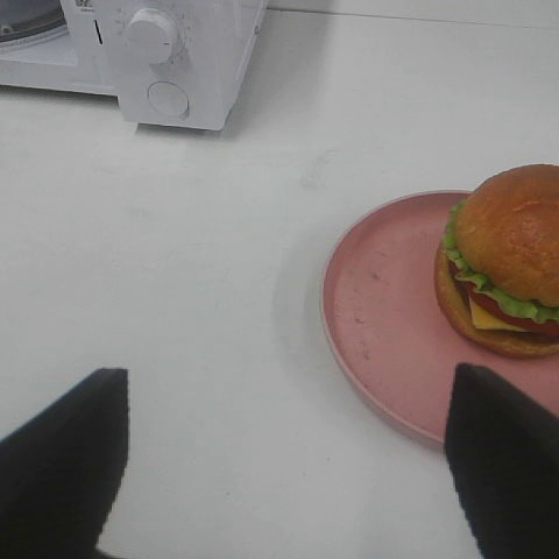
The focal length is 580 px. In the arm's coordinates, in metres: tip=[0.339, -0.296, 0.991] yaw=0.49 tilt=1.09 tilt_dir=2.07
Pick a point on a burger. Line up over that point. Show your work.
Burger: at (539, 255)
Where the gripper would land: below the image
Error right in the image ≈ 0.148 m
Error up in the image ≈ 0.168 m
Image right, in the arm's axes = (cos(yaw), sin(yaw)) = (cos(0.49), sin(0.49)) = (0.882, 0.471)
Image up, in the arm's axes = (-sin(yaw), cos(yaw)) = (-0.471, 0.882)
Move = error right · image right + error up · image up = 0.148 · (0.882, 0.471) + 0.168 · (-0.471, 0.882) = (0.051, 0.218) m
Target = tip + move = (0.339, -0.296) + (0.051, 0.218) = (0.390, -0.078) m
Distance to move = √(0.051² + 0.218²) = 0.224 m
Lined up already (within 0.02 m)? 0.224 ≥ 0.02, so no
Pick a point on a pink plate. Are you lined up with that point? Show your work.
Pink plate: at (382, 327)
Where the gripper would land: below the image
Error right in the image ≈ 0.070 m
Error up in the image ≈ 0.176 m
Image right, in the arm's axes = (cos(yaw), sin(yaw)) = (cos(0.49), sin(0.49)) = (0.882, 0.471)
Image up, in the arm's axes = (-sin(yaw), cos(yaw)) = (-0.471, 0.882)
Move = error right · image right + error up · image up = 0.070 · (0.882, 0.471) + 0.176 · (-0.471, 0.882) = (-0.021, 0.188) m
Target = tip + move = (0.339, -0.296) + (-0.021, 0.188) = (0.318, -0.108) m
Distance to move = √((-0.021)² + 0.188²) = 0.189 m
Lined up (within 0.02 m)? 0.189 ≥ 0.02, so no
